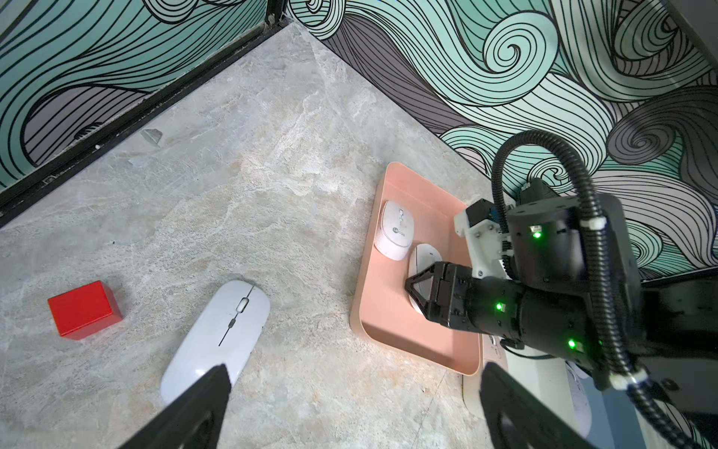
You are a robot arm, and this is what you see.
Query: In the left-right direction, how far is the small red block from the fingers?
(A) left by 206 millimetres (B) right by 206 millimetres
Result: (A)
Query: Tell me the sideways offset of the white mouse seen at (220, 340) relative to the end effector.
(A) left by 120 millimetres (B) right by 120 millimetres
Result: (A)
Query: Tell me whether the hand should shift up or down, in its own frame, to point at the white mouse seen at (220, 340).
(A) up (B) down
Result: (B)
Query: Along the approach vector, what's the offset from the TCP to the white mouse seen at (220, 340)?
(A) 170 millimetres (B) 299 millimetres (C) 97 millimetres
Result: (C)
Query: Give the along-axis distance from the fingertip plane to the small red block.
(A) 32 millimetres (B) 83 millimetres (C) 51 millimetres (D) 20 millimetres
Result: (B)
